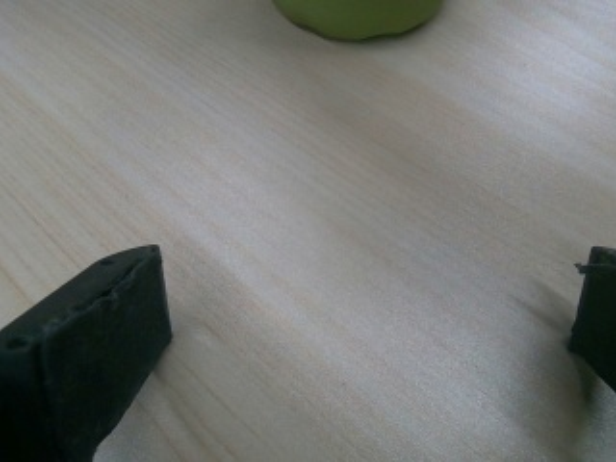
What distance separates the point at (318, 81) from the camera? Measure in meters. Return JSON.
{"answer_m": 0.133}
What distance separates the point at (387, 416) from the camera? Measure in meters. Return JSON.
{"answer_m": 0.089}
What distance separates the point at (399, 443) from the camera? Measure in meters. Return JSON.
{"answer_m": 0.086}
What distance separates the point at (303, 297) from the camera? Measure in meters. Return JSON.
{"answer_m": 0.102}
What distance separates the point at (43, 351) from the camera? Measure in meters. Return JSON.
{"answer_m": 0.054}
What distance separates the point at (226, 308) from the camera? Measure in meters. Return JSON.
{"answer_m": 0.101}
